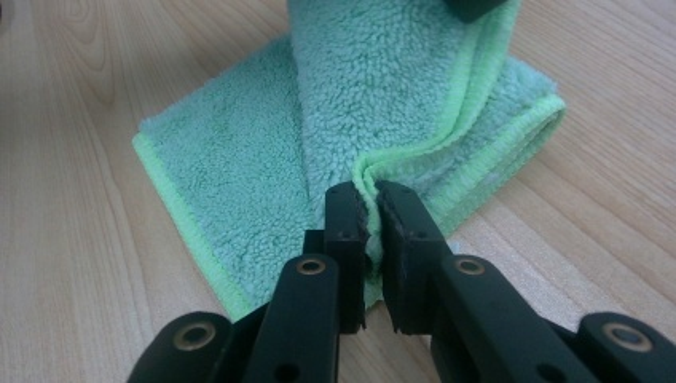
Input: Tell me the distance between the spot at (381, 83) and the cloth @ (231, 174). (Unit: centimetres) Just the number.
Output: 6.7
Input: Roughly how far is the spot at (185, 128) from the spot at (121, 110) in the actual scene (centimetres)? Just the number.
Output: 5.4
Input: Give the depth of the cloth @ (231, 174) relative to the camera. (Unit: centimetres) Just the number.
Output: 13.6
